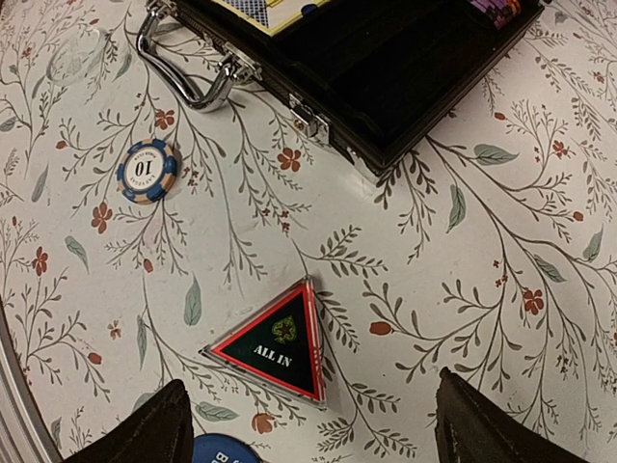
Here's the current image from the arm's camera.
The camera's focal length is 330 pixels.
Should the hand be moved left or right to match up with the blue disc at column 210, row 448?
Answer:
left
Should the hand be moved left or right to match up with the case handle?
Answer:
left
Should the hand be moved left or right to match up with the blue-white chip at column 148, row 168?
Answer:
left
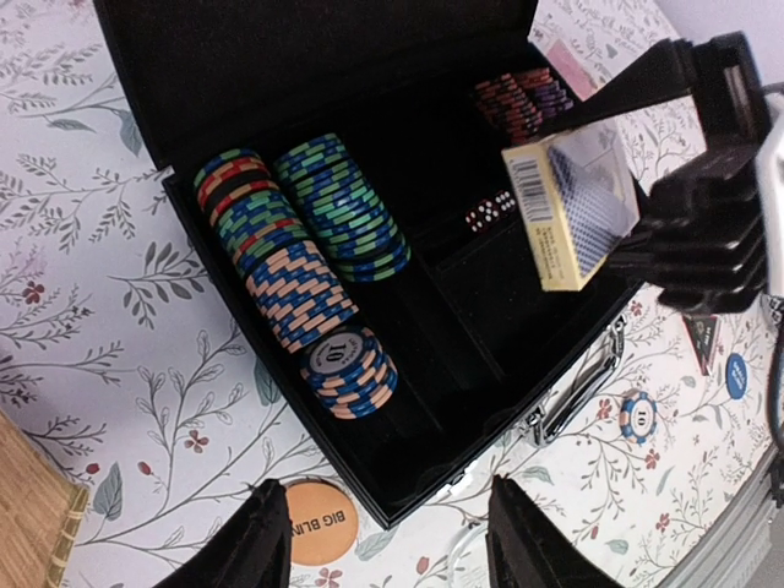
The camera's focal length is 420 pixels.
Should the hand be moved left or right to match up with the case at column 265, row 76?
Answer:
left
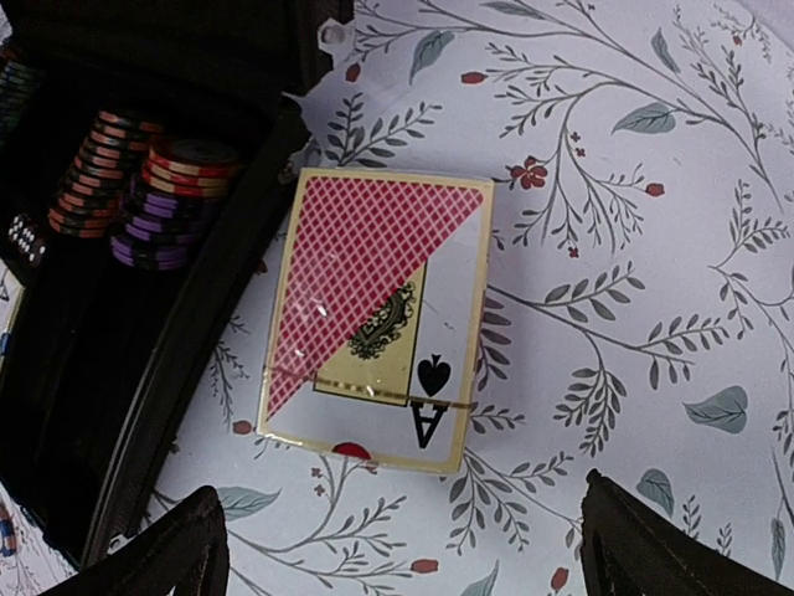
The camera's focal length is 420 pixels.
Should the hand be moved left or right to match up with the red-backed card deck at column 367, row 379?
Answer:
left
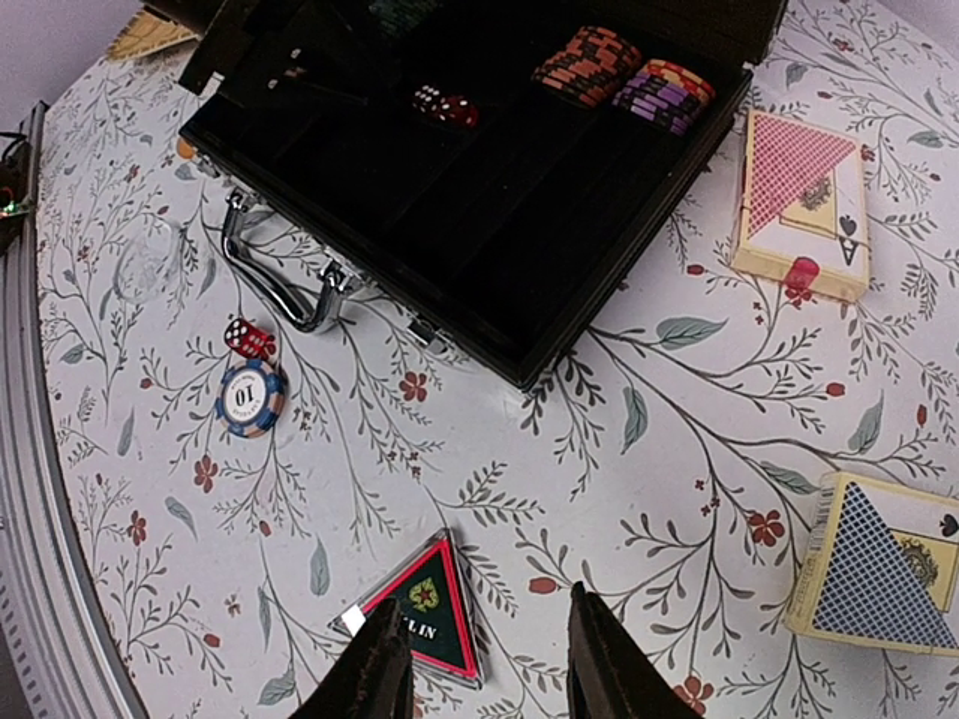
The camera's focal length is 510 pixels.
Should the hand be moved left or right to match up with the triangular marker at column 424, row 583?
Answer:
left
